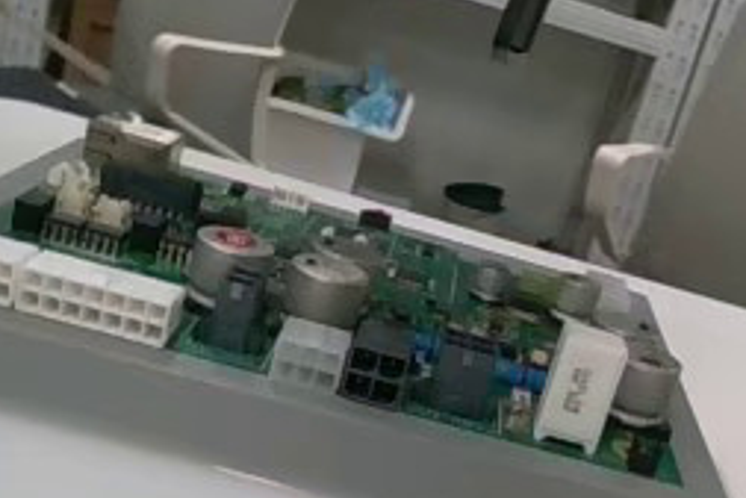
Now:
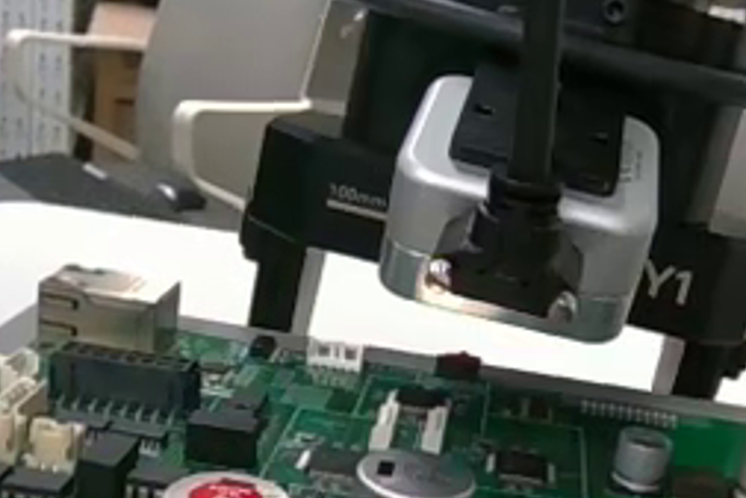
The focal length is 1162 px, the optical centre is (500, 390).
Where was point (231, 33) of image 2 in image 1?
out of view
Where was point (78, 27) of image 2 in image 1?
out of view
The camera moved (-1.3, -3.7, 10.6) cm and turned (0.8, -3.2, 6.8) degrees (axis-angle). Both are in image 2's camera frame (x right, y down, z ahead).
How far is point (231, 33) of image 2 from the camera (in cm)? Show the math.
In image 1: out of view, so can't triangulate
Depth by eye: about 173.5 cm
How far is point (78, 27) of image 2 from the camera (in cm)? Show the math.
In image 1: out of view, so can't triangulate
Depth by eye: about 231.9 cm
